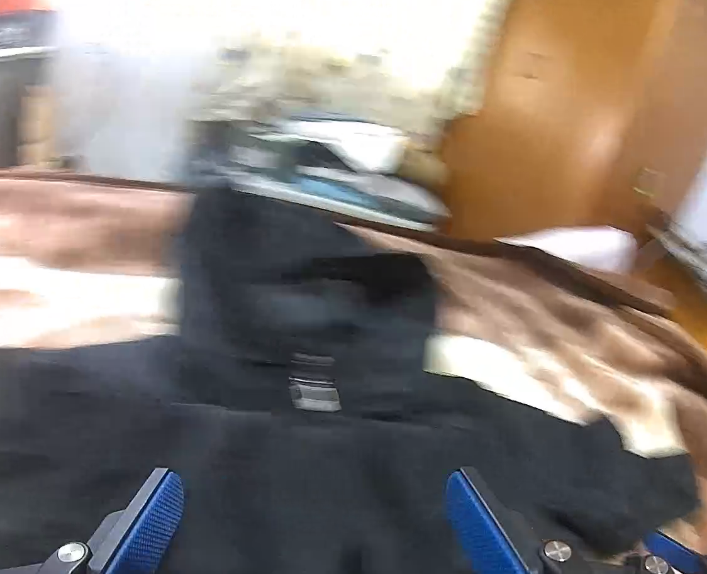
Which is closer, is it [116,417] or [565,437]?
[116,417]

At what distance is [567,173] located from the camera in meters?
0.861

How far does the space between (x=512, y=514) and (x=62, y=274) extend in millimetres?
426

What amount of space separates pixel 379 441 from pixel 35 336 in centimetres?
29.3

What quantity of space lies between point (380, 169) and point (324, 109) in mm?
356

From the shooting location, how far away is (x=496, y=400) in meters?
0.365

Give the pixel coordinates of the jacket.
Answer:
(309, 492)

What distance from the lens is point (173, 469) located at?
0.156 metres

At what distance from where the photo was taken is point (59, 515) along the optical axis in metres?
0.111

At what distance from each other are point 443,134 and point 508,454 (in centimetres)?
129.7

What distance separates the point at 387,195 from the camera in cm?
114.7

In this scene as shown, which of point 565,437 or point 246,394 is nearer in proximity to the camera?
point 246,394

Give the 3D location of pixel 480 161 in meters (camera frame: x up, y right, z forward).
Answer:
(0.424, 0.415, 1.181)

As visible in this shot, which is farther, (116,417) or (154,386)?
(154,386)

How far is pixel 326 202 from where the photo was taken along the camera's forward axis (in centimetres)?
107.1

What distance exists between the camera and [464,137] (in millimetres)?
1264

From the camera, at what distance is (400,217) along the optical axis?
118.9cm

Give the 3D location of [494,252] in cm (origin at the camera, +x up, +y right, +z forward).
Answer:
(8.2, 29.8, 78.9)
